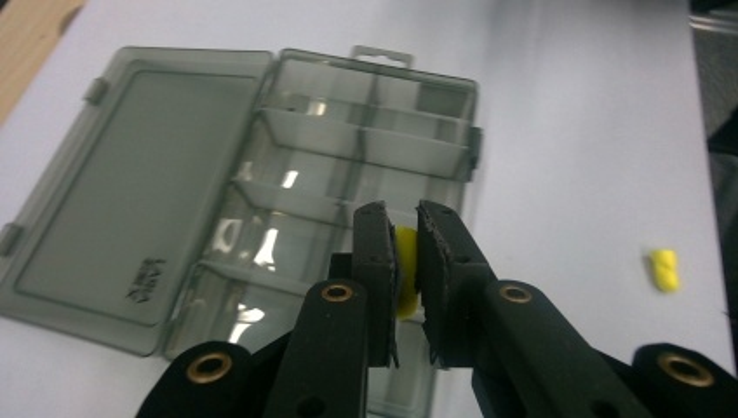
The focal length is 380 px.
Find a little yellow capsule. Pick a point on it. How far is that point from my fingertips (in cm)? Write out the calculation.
Where the fingertips would meet: at (401, 234), depth ≈ 11.4 cm
Little yellow capsule: at (665, 258), depth ≈ 22.9 cm
Ahead = object depth − fingertip depth = 22.9 − 11.4 = 11.5 cm
Right of the fingertips ≈ 17.2 cm
Down from the fingertips ≈ 2.3 cm
Straight-line distance = √(ahead² + right² + down²) = √(11.5² + 17.2² + 2.3²) = 20.8 cm
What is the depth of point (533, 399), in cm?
5.1
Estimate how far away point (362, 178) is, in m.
0.258
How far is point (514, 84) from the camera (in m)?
0.288
